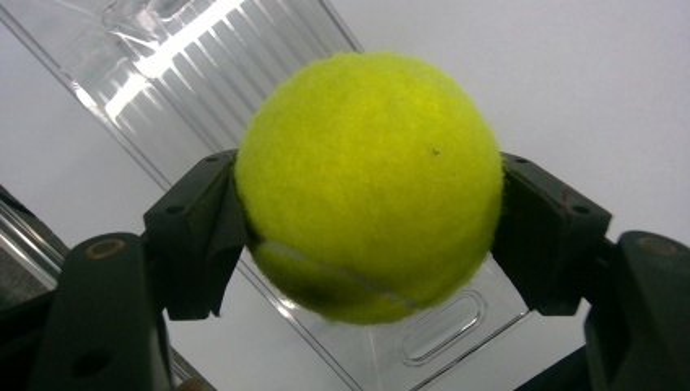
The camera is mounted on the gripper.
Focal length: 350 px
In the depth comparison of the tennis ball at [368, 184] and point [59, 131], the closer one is the tennis ball at [368, 184].
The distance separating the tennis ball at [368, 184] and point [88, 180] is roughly 0.212 meters.
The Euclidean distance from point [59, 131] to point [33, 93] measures 0.023 meters.
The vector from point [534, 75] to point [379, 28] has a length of 0.098 meters.
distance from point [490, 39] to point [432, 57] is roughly 0.036 meters
